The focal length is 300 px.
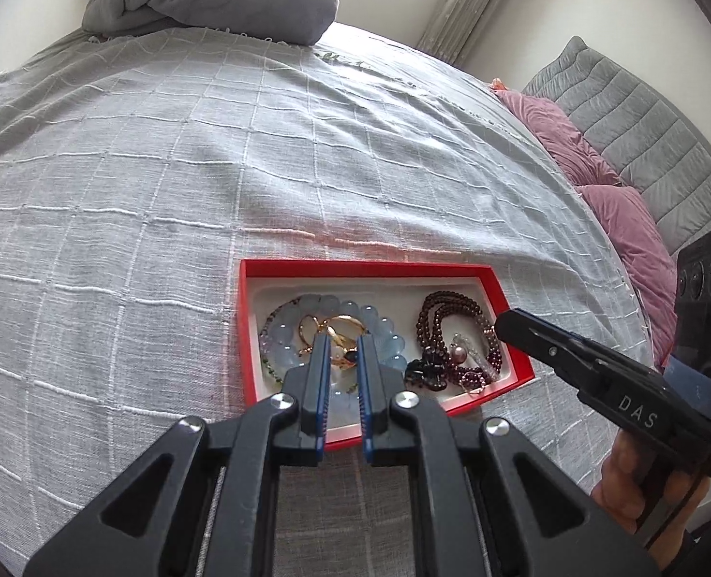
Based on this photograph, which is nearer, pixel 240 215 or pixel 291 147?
pixel 240 215

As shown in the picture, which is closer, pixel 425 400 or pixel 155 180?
pixel 425 400

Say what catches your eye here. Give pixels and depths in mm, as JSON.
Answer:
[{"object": "red tray", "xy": [306, 268], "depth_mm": 152}]

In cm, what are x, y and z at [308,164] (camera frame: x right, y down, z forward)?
(-4.6, -12.3, 27.5)

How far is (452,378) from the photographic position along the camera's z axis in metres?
0.167

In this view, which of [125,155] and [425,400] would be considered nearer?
[425,400]

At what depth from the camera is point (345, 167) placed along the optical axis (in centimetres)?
29.3

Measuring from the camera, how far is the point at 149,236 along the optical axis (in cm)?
17.4

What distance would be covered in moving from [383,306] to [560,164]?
3.571ft

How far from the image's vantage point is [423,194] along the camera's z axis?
32.1cm

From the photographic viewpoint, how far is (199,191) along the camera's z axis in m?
0.210

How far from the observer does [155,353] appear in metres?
0.142

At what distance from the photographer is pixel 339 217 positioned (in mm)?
243

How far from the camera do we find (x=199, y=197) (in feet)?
0.681

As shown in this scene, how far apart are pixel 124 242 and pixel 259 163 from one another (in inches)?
5.61

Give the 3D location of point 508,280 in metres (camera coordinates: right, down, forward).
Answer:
(0.171, -0.007, 0.303)

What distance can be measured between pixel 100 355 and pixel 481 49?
2.733m

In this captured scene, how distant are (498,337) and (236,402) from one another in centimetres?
15.1
